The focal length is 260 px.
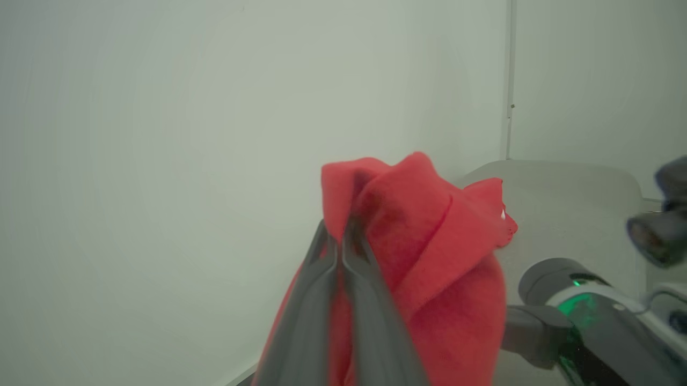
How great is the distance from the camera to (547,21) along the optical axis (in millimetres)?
960

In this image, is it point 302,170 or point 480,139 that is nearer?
point 302,170

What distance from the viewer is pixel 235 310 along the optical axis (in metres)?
0.628

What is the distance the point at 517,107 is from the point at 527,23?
0.328 m

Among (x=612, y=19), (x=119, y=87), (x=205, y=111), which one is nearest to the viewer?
(x=119, y=87)

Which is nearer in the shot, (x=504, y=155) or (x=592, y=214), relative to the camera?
(x=592, y=214)

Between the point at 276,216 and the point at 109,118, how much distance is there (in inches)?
14.50

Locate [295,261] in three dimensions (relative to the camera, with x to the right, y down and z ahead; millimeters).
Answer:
(-140, 161, 727)

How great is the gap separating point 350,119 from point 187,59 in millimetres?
418

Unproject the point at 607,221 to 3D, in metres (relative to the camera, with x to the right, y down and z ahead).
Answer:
(0.600, 0.040, 0.575)

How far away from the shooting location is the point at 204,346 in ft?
1.936

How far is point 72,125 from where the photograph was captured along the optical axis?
370mm

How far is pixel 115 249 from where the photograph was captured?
44.0 cm

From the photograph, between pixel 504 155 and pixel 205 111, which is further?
pixel 504 155

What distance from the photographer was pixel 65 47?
34.6cm

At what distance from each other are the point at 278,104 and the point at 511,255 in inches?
22.74

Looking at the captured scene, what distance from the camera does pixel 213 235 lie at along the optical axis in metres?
0.557

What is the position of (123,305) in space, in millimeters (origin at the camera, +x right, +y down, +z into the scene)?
(-413, 189, 464)

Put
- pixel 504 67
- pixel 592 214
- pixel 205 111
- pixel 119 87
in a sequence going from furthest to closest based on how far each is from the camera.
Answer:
1. pixel 504 67
2. pixel 592 214
3. pixel 205 111
4. pixel 119 87

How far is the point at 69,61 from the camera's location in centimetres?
35.2

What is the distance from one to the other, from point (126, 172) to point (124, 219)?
83 millimetres

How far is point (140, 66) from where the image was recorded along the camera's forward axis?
0.412m

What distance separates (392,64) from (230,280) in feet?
2.509
